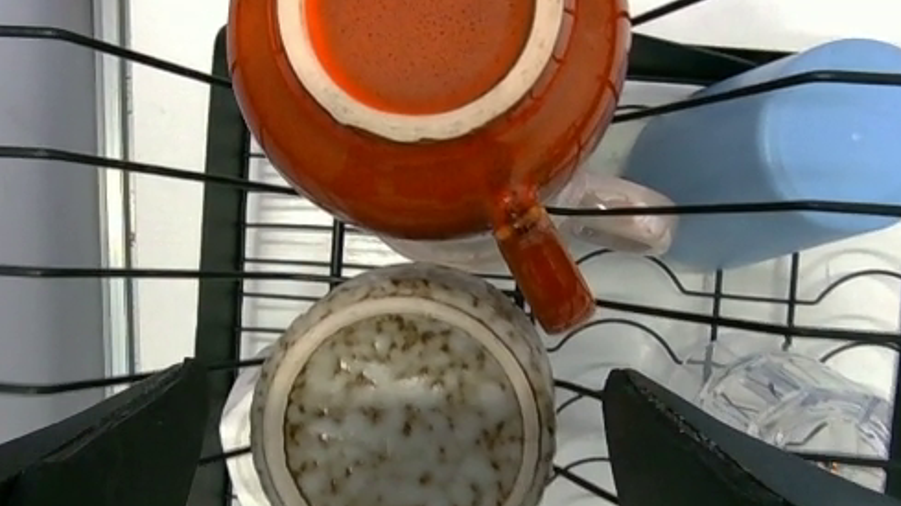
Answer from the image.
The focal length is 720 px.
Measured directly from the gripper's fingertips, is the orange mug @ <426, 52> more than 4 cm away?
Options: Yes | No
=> Yes
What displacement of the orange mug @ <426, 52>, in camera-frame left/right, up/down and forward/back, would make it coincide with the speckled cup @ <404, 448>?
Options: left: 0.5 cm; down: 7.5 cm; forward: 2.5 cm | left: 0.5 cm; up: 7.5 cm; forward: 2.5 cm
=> left: 0.5 cm; down: 7.5 cm; forward: 2.5 cm
